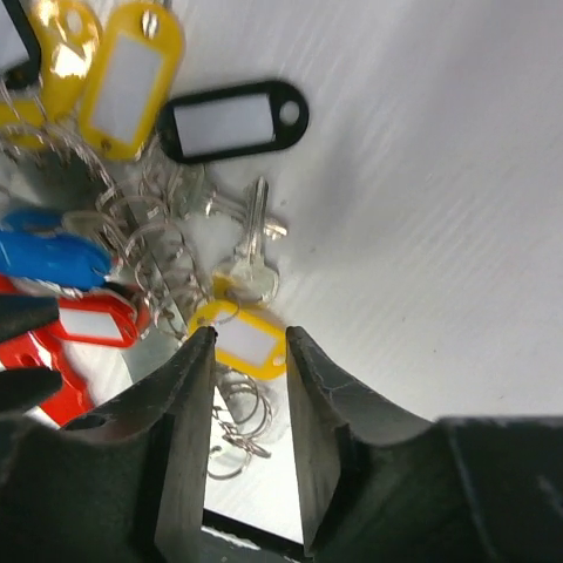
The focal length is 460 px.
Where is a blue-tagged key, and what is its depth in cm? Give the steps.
Pixel: (62, 258)
Opposite edges: (37, 279), (45, 236)
Apparent size = √((45 - 37)² + (279 - 236)²) = 44 px
Actual size ≈ 1.6 cm
Distance from the camera = focal length × actual size / apparent size = 460 × 1.6 / 44 = 16.7 cm
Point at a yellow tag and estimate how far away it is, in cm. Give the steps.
Pixel: (141, 52)
Opposite edges: (91, 66), (167, 94)
Apparent size = √((167 - 91)² + (94 - 66)²) = 81 px
Actual size ≈ 2.4 cm
Distance from the camera = focal length × actual size / apparent size = 460 × 2.4 / 81 = 13.6 cm
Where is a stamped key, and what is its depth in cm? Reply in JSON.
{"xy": [252, 280], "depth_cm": 17.3}
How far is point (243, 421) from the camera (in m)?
0.210
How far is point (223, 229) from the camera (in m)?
0.163
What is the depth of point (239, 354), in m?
0.183
